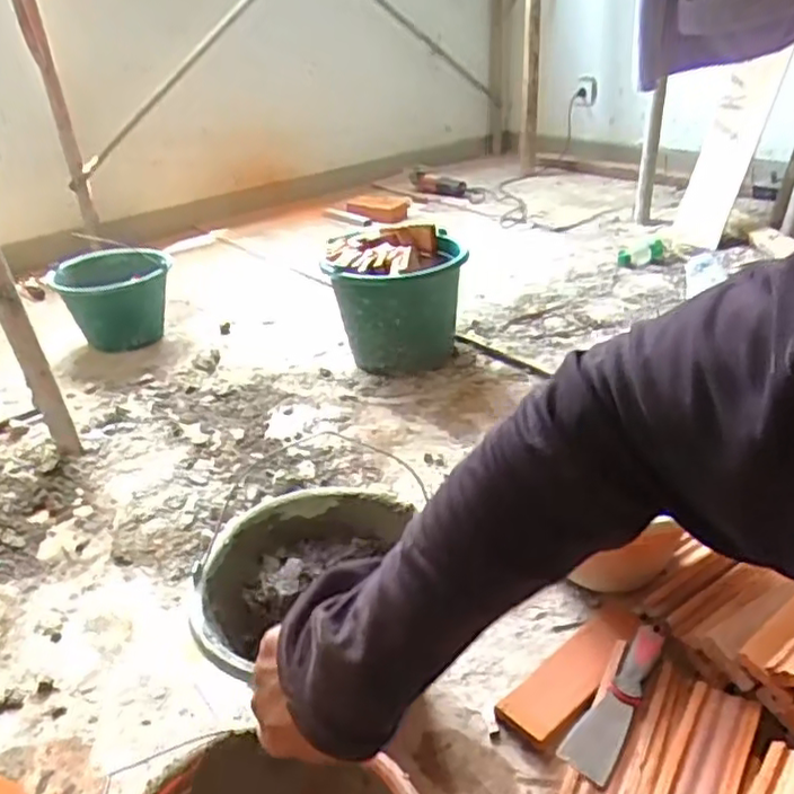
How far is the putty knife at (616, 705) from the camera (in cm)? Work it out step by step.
Edges: (664, 636), (575, 770)
Physical size across the line of sight ≈ 16.6 cm
Size in pixels = sqrt((664 - 575)^2 + (770 - 636)^2) = 161 px
Focal length ≈ 730 px
Distance = focal length * physical size / size in pixels = 730 * 16.6 / 161 = 75.3 cm
